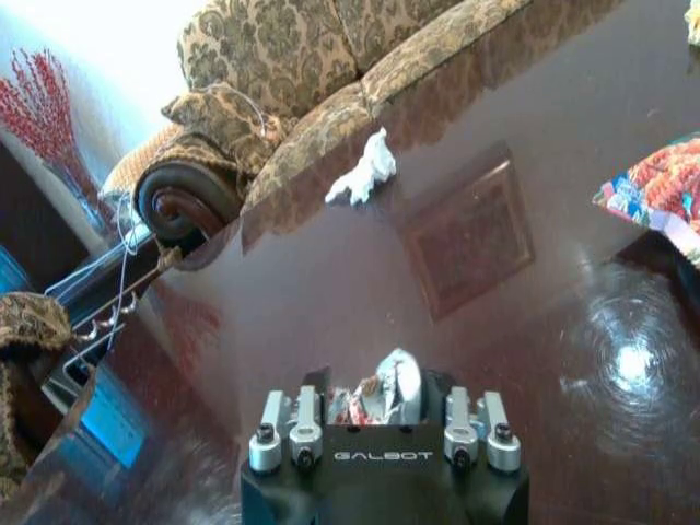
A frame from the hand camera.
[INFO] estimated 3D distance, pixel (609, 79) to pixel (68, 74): 2461 millimetres
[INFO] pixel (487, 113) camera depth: 470 millimetres
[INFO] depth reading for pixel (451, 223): 345 millimetres
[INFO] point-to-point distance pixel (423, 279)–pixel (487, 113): 255 millimetres
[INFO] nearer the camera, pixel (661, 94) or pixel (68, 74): pixel (661, 94)
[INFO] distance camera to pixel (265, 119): 1469 millimetres
